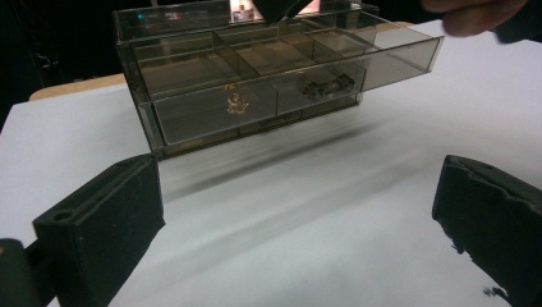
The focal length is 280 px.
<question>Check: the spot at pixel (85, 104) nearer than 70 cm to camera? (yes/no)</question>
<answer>Yes.</answer>
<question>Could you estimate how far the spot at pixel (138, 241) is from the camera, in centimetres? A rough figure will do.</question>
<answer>The camera is separated from the spot at pixel (138, 241) by 7 cm.</answer>
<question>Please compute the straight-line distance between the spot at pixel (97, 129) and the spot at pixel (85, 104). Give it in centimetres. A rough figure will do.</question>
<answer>As the crow flies, the spot at pixel (97, 129) to the spot at pixel (85, 104) is 7 cm.</answer>
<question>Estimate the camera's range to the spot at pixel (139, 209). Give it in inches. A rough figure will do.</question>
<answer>The distance between the lens and the spot at pixel (139, 209) is 3 in.</answer>
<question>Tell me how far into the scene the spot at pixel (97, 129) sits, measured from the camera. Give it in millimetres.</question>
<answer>The spot at pixel (97, 129) is at a depth of 302 mm.</answer>
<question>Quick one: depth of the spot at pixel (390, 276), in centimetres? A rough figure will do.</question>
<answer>In camera coordinates, the spot at pixel (390, 276) has a depth of 17 cm.</answer>
